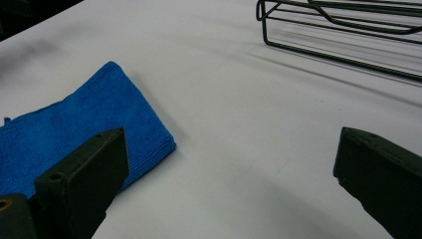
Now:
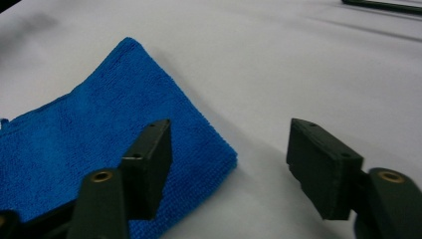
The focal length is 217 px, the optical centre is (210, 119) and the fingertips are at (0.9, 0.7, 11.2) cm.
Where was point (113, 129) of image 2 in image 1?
[93, 125]
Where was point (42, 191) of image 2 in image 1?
[33, 167]
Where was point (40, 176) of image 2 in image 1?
[32, 157]
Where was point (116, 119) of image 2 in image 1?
[96, 118]
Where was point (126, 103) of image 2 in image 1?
[105, 107]
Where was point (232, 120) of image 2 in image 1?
[179, 120]
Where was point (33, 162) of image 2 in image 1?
[28, 148]
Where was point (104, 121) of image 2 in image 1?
[86, 120]
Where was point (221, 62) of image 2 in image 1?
[178, 81]
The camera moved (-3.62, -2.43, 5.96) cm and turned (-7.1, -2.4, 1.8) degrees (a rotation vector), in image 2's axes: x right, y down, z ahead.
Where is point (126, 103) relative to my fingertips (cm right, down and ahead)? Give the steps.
Match in image 1: (105, 107)
Lens distortion: small
Corrected for the turn = (105, 107) rotated by (7.1, 2.4, -1.8) degrees = (114, 83)
Disparity in y = 83 − 103 = -20 px
Pixels from centre = 83 − 119 = -36 px
Depth = (focal length × move down − pixels from centre × move ahead) / disparity = (217 × (-2.43) − (-36) × 5.96) / (-20) = (-527.31 − (-214.56)) / (-20) = -312.75 / (-20) = 15.6 cm
Right of the camera = (x − centre x) × depth / focal length = (126 − 210) × 15.6 / 217 = -6.0 cm
Down from the camera = (y − centre y) × depth / focal length = (103 − 119) × 15.6 / 217 = -1.2 cm
From the fingertips = (right, down, depth) − fingertips = (-6.0, -1.2, 15.6) − (0.9, 0.7, 11.2) = (-6.9, -1.9, 4.4) cm
Is that point where the fingertips would close? no
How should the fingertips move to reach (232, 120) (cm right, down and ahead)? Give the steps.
Match in image 1: (179, 120)
Lens distortion: small
Corrected for the turn = (179, 120) rotated by (7.1, 2.4, -1.8) degrees = (188, 94)
Disparity in x = 188 − 232 = -44 px
Pixels from centre = 188 − 210 = -22 px
Depth = (focal length × move right − pixels from centre × move ahead) / disparity = (217 × (-3.62) − (-22) × 5.96) / (-44) = (-785.54 − (-131.12)) / (-44) = -654.42 / (-44) = 14.9 cm
Right of the camera = (x − centre x) × depth / focal length = (232 − 210) × 14.9 / 217 = 1.5 cm
Down from the camera = (y − centre y) × depth / focal length = (120 − 119) × 14.9 / 217 = 0.1 cm
From the fingertips = (right, down, depth) − fingertips = (1.5, 0.1, 14.9) − (0.9, 0.7, 11.2) = (0.6, -0.6, 3.7) cm
Is that point where the fingertips would close? no
